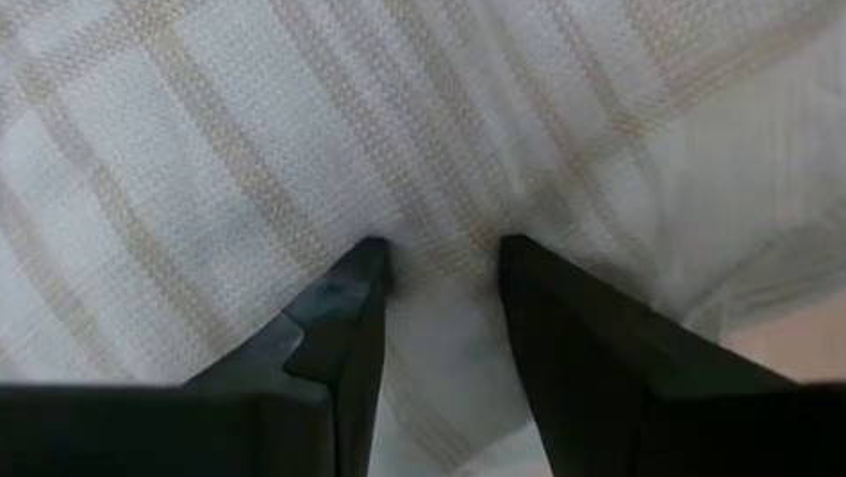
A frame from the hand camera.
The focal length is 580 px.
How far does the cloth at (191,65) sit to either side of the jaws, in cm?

Left 4.4 centimetres.

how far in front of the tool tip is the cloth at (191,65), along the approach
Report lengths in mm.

5 millimetres.

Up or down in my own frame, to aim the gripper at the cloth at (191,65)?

Up.

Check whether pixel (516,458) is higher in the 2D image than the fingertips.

No.

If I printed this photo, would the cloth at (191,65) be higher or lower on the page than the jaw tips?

Higher.

